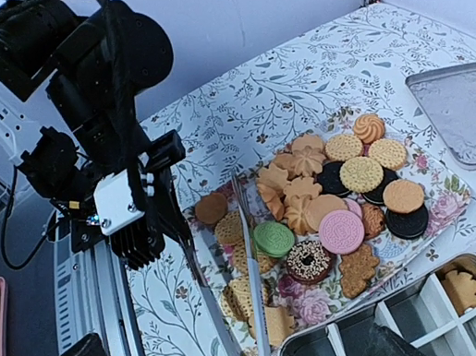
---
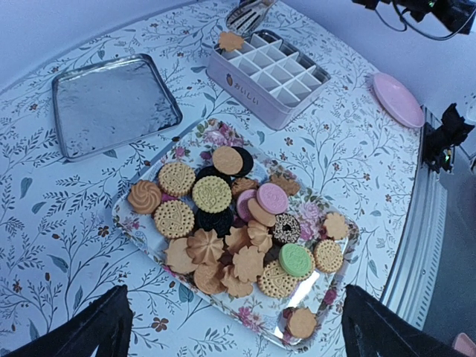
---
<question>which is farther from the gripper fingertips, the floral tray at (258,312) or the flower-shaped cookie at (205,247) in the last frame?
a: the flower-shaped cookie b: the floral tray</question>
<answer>b</answer>
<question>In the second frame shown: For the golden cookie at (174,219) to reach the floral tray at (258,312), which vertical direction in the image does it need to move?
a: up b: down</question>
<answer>b</answer>
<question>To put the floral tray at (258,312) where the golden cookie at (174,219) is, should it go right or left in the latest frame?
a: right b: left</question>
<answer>b</answer>
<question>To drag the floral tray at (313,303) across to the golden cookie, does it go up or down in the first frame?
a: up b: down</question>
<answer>a</answer>
